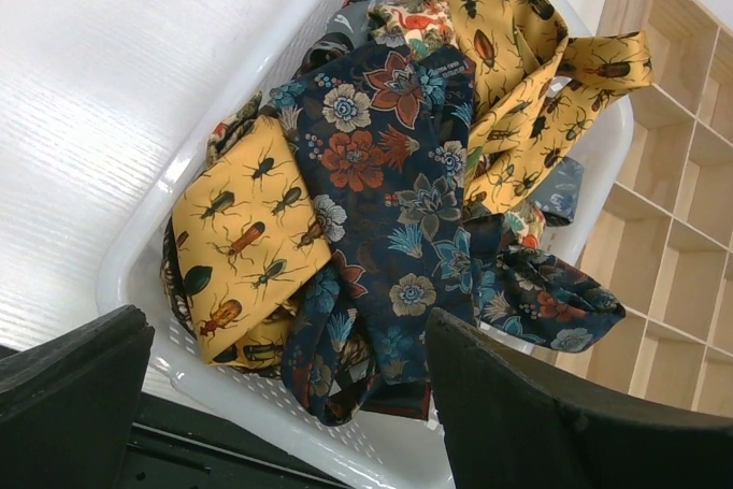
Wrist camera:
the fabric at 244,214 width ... 68 millimeters.
